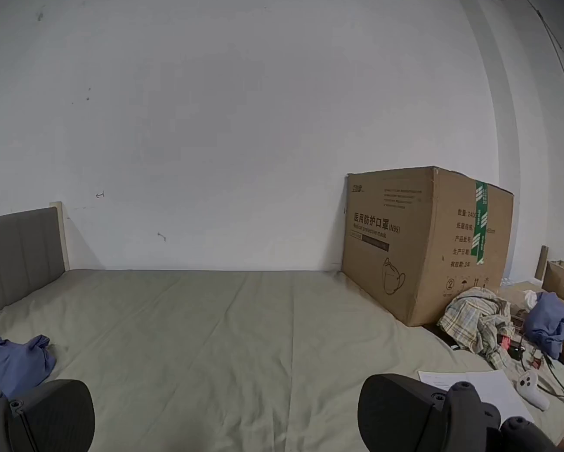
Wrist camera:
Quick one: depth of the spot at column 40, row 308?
0.540 m

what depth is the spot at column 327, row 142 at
1.205 m

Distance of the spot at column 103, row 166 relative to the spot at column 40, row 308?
0.766 m

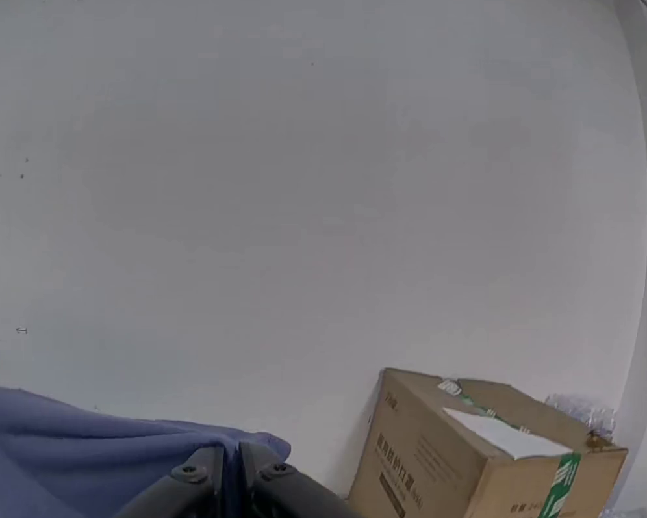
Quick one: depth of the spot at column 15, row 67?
0.967 m

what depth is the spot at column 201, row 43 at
1.105 m

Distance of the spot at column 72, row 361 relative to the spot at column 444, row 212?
1.361 m

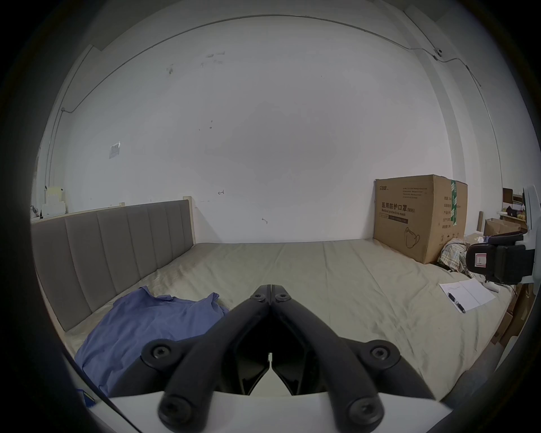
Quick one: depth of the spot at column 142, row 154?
1.164 m

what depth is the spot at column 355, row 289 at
0.525 m

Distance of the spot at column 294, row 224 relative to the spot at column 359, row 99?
1.259 m

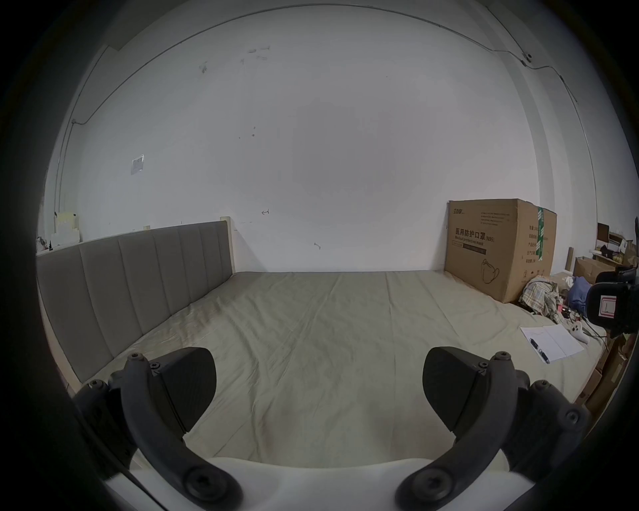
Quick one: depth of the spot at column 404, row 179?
1.091 m

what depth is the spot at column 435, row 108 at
0.927 m

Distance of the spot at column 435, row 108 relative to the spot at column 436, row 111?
0.027 m

